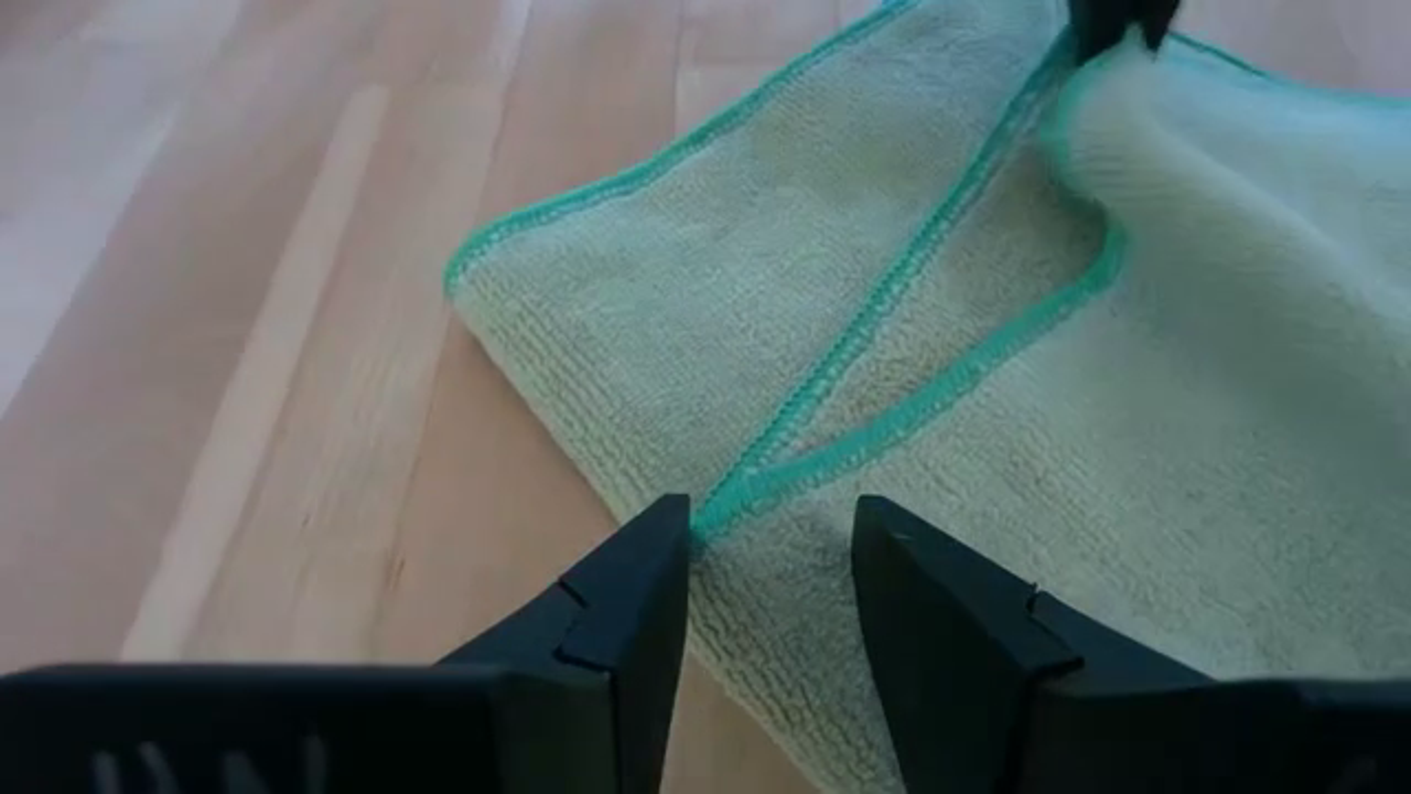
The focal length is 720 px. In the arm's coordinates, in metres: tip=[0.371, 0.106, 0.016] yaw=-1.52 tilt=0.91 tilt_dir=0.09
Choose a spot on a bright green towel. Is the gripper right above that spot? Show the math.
Bright green towel: at (825, 316)
Spot straight below the gripper: (775, 571)
Error right in the image ~ 0.013 m
Error up in the image ~ 0.055 m
Image right, in the arm's axes = (cos(yaw), sin(yaw)) = (cos(-1.52), sin(-1.52)) = (0.051, -0.999)
Image up, in the arm's axes = (-sin(yaw), cos(yaw)) = (0.999, 0.051)
Move = error right * image right + error up * image up = 0.013 * (0.051, -0.999) + 0.055 * (0.999, 0.051) = (0.056, -0.010) m
Goal = tip + move = (0.371, 0.106) + (0.056, -0.010) = (0.427, 0.096) m
Length of the move = sqrt(0.056**2 + (-0.010)**2) = 0.057 m
Lined up (within 0.02 m)? 0.057 >= 0.02, so no
